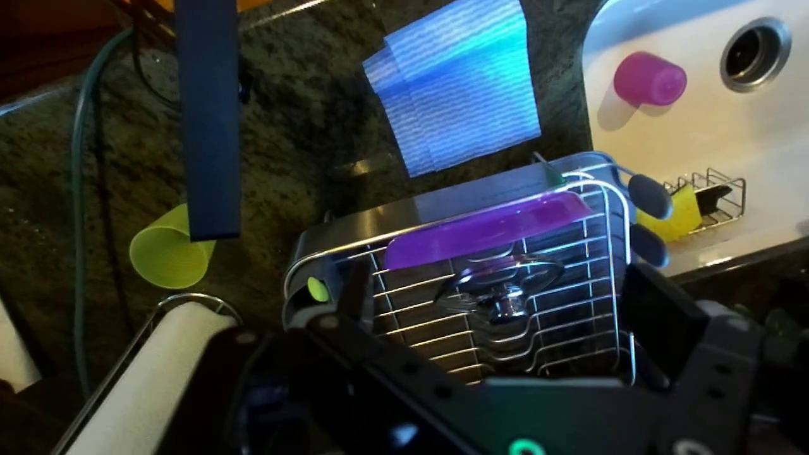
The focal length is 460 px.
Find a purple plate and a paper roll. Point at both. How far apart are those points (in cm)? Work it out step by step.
Purple plate: at (486, 231), depth ≈ 32.8 cm
Paper roll: at (152, 392), depth ≈ 46.8 cm
Gap across the image ≈ 35.4 cm
Depth gap = 46.8 - 32.8 = 14.0 cm
Straight-line distance = √(gap across the image² + depth gap²) = √(35.4² + 14.0²) = 38.1 cm
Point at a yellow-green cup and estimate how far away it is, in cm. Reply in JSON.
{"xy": [170, 252], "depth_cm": 49.9}
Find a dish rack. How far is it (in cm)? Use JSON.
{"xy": [524, 183], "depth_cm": 46.0}
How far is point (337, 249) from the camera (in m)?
0.447
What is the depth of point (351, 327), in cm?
11.4
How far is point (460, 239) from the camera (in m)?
0.332
